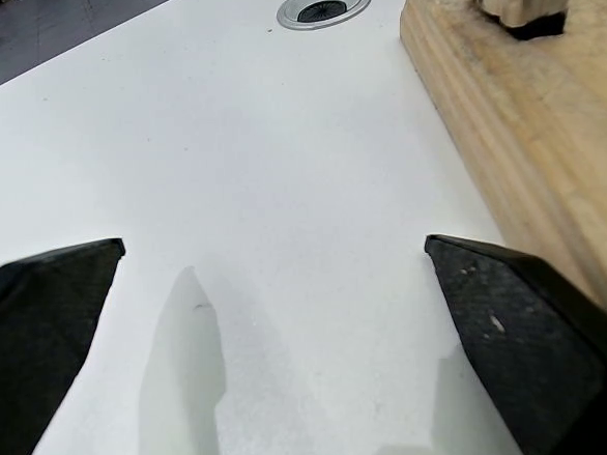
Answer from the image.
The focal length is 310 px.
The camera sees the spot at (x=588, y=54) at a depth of 0.12 meters.
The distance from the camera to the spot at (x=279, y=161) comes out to 0.15 meters.
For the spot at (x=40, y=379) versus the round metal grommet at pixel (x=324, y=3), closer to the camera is the spot at (x=40, y=379).
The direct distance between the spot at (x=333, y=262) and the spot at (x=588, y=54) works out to 0.12 meters.
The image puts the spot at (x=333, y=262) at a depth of 0.11 meters.
